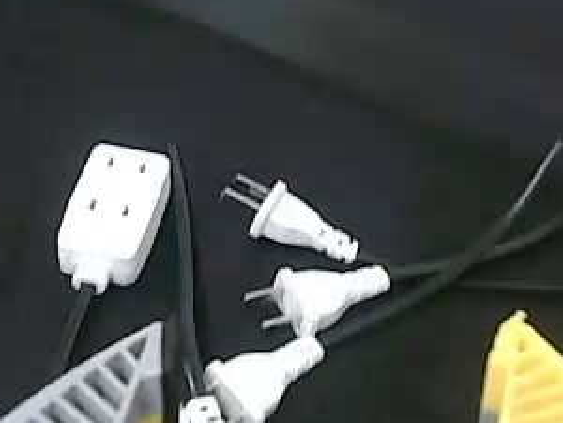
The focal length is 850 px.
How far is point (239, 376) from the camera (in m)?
0.256
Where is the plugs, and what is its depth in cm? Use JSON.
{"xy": [314, 297], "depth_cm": 28.3}
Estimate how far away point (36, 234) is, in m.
0.304
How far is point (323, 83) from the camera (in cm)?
38.5
